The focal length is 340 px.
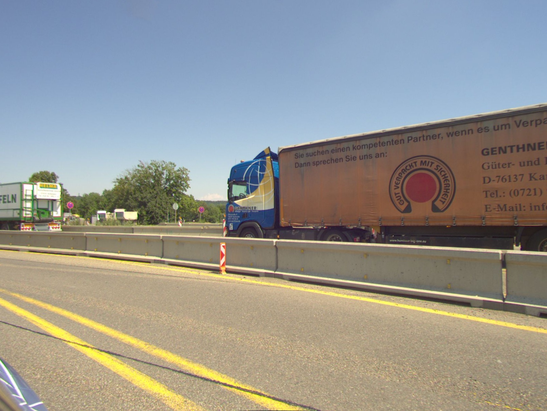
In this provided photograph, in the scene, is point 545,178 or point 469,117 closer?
point 545,178

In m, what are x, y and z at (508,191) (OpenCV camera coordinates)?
(5.93, -0.33, 8.51)

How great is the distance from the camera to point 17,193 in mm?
21759

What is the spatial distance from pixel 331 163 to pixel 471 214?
4.48 m

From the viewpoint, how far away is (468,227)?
9.55 meters

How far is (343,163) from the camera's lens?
11266 millimetres

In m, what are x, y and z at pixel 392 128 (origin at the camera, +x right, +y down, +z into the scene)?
(3.65, -2.29, 10.34)

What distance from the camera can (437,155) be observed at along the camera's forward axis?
9.51 metres

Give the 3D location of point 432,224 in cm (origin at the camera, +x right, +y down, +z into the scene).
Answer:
(447, 52, 950)

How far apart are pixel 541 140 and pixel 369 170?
14.2ft

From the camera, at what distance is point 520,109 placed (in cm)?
843

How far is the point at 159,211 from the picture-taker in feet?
247

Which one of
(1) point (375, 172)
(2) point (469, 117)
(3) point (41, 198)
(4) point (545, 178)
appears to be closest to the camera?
(4) point (545, 178)

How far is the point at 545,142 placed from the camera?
26.6 feet

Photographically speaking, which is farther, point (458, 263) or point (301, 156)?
point (301, 156)

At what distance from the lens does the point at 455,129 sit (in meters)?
9.28

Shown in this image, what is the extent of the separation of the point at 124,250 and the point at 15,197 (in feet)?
53.7

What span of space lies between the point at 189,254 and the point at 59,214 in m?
18.4

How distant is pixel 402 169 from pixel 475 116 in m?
2.27

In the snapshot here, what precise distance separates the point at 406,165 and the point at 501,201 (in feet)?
8.50

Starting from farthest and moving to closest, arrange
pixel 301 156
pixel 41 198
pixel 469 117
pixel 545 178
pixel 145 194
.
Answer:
pixel 145 194 → pixel 41 198 → pixel 301 156 → pixel 469 117 → pixel 545 178

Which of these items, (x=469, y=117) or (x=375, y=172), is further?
(x=375, y=172)

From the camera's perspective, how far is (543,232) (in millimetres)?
8543
